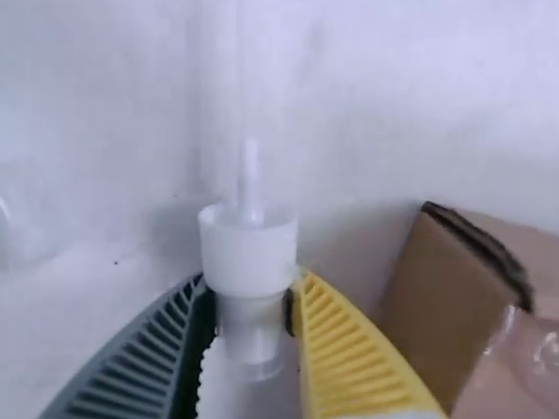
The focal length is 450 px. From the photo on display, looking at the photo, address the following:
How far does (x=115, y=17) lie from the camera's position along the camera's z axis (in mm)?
114

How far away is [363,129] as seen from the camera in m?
0.134

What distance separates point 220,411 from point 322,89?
118 millimetres

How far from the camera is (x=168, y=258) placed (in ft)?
0.473

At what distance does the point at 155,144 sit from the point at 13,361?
93 mm

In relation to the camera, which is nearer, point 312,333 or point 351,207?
point 312,333

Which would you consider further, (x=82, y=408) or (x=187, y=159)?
(x=187, y=159)

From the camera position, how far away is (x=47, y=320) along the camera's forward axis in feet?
0.482

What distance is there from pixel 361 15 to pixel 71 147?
8.7 centimetres

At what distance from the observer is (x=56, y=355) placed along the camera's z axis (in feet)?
0.500

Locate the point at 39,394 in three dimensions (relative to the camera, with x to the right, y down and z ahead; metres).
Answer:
(-0.085, 0.066, 0.158)

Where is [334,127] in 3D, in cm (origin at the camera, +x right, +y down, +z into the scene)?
(1.6, -2.4, 13.3)

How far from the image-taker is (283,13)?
118 millimetres

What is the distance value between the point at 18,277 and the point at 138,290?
0.037 metres

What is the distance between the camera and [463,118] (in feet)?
0.443

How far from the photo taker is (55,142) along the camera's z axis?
126mm

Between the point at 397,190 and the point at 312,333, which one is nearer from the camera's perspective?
the point at 312,333

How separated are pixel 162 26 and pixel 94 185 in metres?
0.050

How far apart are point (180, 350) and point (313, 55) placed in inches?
3.25

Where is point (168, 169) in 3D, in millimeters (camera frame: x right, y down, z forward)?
(-33, -12, 132)

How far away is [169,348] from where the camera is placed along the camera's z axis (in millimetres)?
96
